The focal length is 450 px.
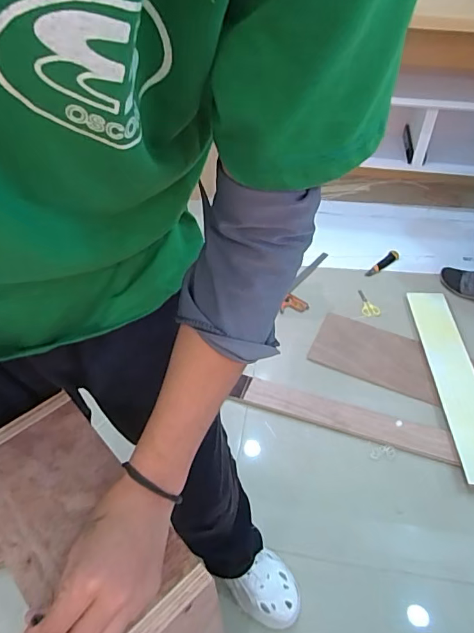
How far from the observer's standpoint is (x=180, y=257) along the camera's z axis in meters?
0.435

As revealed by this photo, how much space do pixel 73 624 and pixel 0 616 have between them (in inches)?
35.17

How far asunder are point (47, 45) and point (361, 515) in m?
1.119

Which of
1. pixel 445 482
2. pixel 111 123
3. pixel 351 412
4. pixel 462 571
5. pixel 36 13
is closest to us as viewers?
pixel 36 13

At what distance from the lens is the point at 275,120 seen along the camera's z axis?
21.9cm

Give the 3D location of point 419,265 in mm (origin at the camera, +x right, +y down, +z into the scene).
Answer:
(698, -195, 1694)

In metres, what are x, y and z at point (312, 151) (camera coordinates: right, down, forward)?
(0.041, -0.090, 0.247)

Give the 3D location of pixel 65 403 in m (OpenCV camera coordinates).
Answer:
(-0.186, 0.094, 0.489)

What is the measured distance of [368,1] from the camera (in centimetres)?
18.5

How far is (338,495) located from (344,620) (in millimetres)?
264

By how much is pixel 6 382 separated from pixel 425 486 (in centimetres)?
98.2

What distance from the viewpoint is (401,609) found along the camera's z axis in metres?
0.897

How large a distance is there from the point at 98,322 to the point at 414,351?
3.775ft

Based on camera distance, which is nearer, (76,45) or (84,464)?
(76,45)

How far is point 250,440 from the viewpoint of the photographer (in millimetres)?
1169

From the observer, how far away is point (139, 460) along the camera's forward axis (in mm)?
352

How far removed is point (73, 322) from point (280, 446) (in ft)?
2.873

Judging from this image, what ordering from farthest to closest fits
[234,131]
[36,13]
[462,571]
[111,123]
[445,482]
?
[445,482]
[462,571]
[234,131]
[111,123]
[36,13]

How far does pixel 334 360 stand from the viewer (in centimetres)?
134.8

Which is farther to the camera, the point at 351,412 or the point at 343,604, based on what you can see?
the point at 351,412

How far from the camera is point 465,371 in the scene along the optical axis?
125.7cm

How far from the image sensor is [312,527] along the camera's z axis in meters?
1.059

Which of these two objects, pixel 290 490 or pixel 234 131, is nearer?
pixel 234 131
